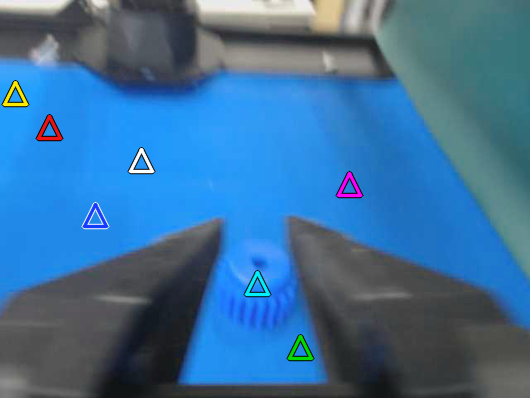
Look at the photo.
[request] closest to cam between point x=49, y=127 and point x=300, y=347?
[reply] I'd say point x=300, y=347.
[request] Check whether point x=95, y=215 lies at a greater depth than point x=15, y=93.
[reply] no
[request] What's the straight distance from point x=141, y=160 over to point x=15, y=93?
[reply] Straight line: 21.0 centimeters.
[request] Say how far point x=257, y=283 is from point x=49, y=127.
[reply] Around 35.0 centimeters.
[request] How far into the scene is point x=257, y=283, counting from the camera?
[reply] Roughly 40.2 centimeters from the viewpoint.
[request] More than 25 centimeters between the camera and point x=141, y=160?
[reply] yes
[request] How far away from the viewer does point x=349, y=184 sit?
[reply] Roughly 58.9 centimeters.
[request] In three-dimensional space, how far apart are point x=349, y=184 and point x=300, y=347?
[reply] ~23.1 centimeters
